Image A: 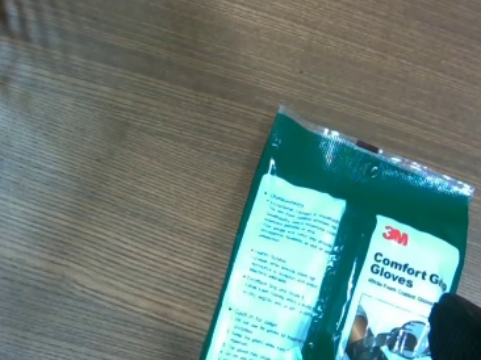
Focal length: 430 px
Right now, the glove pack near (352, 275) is 16.6 cm from the gripper tips.
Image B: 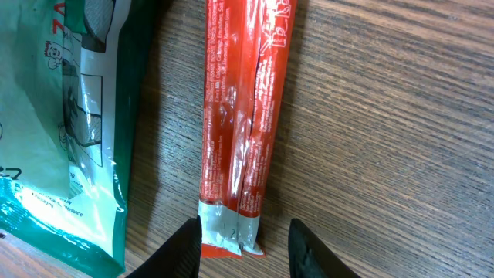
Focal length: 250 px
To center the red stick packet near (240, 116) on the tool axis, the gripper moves 0.1 cm to the left and 4.2 cm up.
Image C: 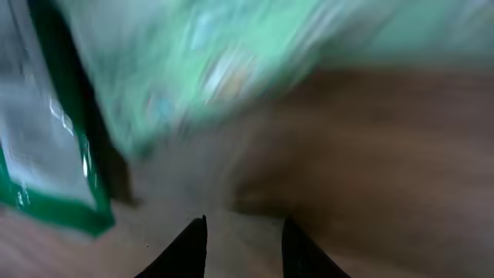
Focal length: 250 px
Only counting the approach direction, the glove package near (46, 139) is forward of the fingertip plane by 3.2 cm.
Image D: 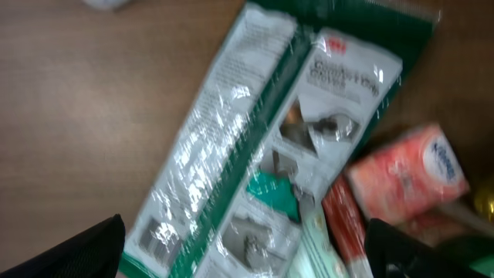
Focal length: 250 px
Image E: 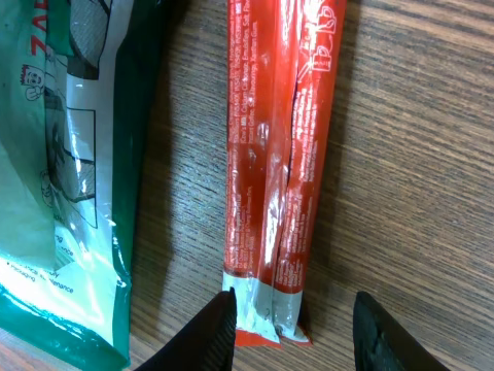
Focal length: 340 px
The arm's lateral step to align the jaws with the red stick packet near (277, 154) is 0.4 cm to the left.
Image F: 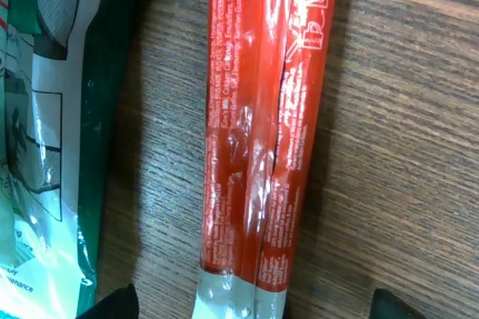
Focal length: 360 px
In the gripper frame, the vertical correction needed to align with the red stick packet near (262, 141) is 4.2 cm up.
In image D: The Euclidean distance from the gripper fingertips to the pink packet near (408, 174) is 15.0 cm.
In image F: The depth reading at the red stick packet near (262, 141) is 8.6 cm.
